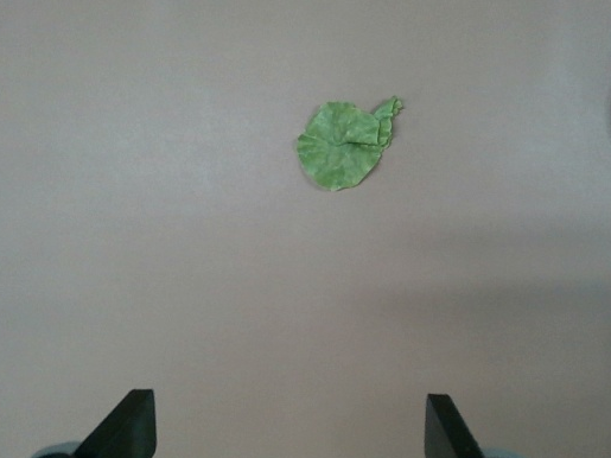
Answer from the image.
Where along the depth axis is the spot at pixel (557, 319), counting from the camera?
Somewhere near 605 mm.
Tell me the distance between the camera and the spot at pixel (62, 255).
The spot at pixel (62, 255) sits about 646 mm away.
Quick check: how far is the spot at pixel (306, 25) from the spot at pixel (62, 255)?
Looks like 455 mm.
depth from camera for the spot at pixel (306, 25)
It's about 598 mm away.
What's the z-distance of the spot at pixel (502, 102) from the camera?
Its depth is about 588 mm.
The spot at pixel (523, 375) closer than 500 mm to the lens?
nope
From this vantage point, how far off is the spot at pixel (87, 422)?
That's 665 mm.
